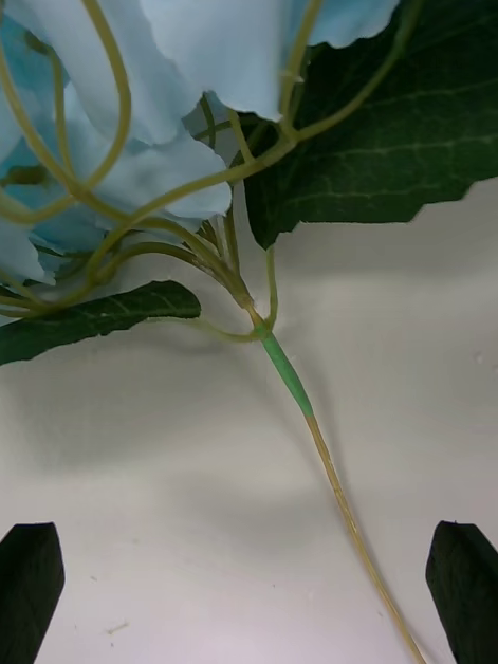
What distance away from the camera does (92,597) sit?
0.178 meters

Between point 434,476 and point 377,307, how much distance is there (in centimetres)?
6.4

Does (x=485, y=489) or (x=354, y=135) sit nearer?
(x=354, y=135)

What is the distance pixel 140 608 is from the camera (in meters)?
0.178

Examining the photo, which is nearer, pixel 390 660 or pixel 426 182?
pixel 426 182

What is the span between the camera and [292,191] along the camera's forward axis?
0.074 m

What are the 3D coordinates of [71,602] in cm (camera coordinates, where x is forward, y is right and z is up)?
(18.1, -7.8, -11.9)

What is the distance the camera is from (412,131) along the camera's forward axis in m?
0.062

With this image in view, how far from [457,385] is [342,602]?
0.102m

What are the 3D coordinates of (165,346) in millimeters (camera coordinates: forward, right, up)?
(134, -27, -5)

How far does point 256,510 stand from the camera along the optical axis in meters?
0.153

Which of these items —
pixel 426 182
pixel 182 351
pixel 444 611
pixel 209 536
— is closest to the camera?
pixel 426 182

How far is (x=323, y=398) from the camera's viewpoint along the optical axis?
135 millimetres

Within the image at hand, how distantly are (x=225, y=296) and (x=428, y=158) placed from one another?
0.075 m

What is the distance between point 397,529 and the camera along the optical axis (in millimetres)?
150

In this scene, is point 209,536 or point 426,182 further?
point 209,536

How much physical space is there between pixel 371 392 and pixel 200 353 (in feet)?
0.185

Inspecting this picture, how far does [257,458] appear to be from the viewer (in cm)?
14.5

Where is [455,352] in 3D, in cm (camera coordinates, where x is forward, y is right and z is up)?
(12.5, 6.3, -0.6)

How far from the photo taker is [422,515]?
0.480 ft

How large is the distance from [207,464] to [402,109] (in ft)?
0.408

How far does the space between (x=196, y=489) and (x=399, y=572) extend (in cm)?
8.4

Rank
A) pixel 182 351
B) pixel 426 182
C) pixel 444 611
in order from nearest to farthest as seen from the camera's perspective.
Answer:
pixel 426 182, pixel 444 611, pixel 182 351
